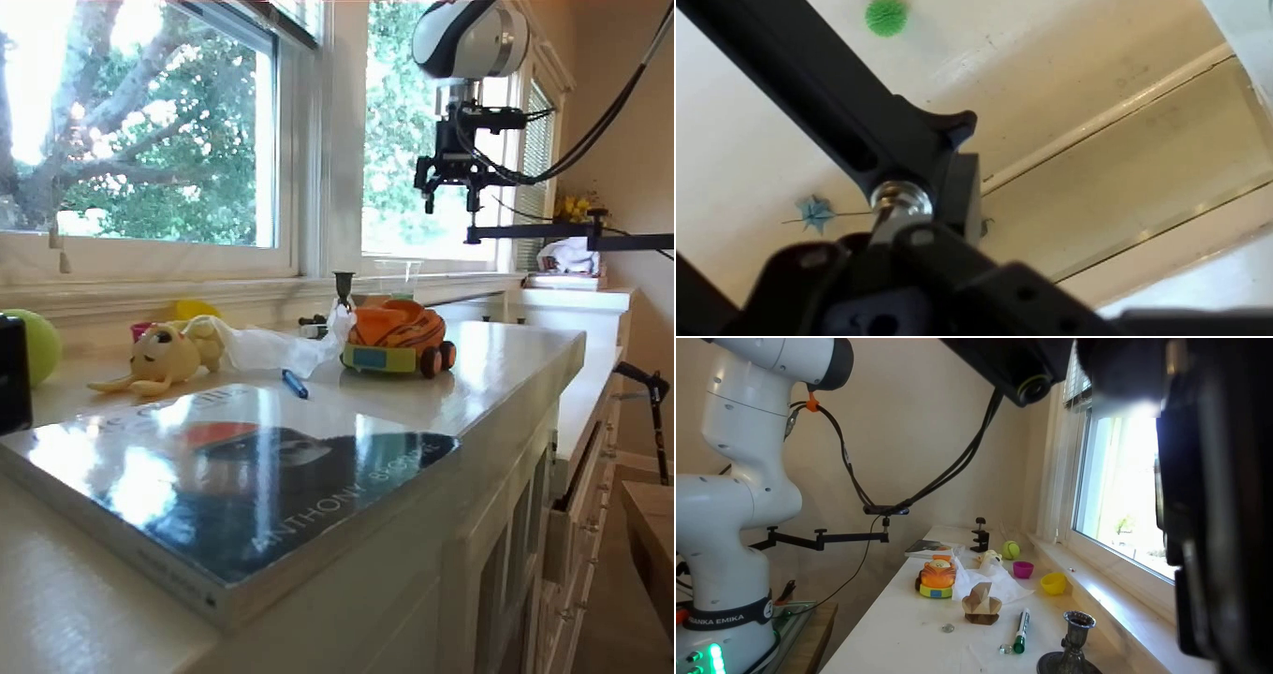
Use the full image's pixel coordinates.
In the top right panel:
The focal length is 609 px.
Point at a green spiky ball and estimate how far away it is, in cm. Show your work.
Location: (886, 18)
Endpoints: (864, 17), (907, 17)
Size in the image = 907 - 864 = 43 px
Actual size ~ 4.3 cm
Distance = focal length * actual size / size in the image = 609 * 4.3 / 43 = 60.9 cm
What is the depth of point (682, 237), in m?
0.80
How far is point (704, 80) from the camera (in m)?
0.67
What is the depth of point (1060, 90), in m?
0.63
